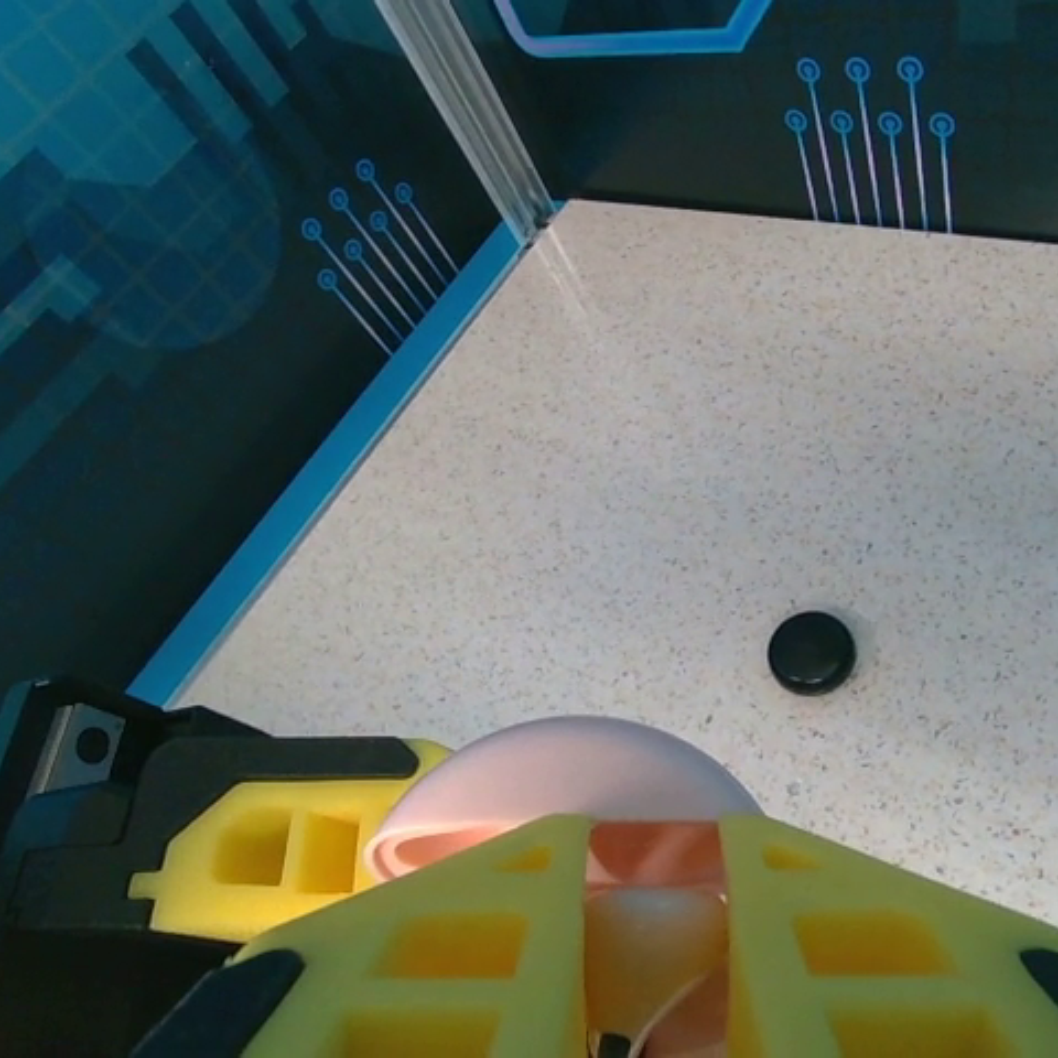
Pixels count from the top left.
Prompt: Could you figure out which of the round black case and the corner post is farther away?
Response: The corner post

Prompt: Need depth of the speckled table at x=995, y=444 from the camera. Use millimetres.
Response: Approximately 528 millimetres

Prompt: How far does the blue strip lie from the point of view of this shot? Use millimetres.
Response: Approximately 745 millimetres

